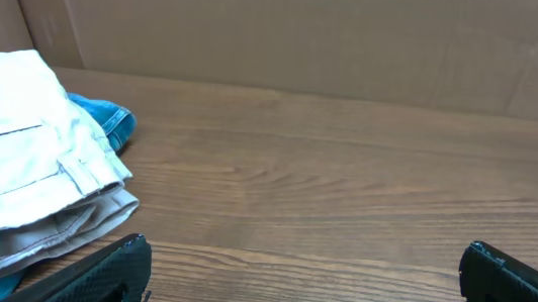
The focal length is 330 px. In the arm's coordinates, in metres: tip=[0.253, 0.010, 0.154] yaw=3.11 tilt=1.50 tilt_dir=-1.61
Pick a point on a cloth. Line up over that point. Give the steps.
Cloth: pixel (57, 197)
Where the gripper would land: below the picture
Error right in the picture ≈ -0.176 m
Error up in the picture ≈ 0.121 m
Picture right, in the arm's axes = (cos(yaw), sin(yaw)) = (cos(3.11), sin(3.11)) = (-1.000, 0.032)
Picture up, in the arm's axes = (-sin(yaw), cos(yaw)) = (-0.032, -1.000)
Move = error right × picture right + error up × picture up = -0.176 × (-1.000, 0.032) + 0.121 × (-0.032, -1.000) = (0.172, -0.127) m
New position = tip + move = (0.253, 0.010) + (0.172, -0.127) = (0.425, -0.117) m
Length of the move = √(0.172² + (-0.127)²) = 0.214 m
Lined up before the move (within 0.02 m)? 0.214 ≥ 0.02, so no
